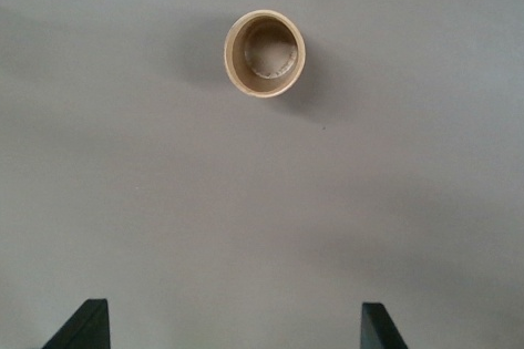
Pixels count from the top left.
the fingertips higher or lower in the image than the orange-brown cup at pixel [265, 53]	lower
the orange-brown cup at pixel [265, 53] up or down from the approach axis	up
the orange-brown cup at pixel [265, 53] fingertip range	411 millimetres
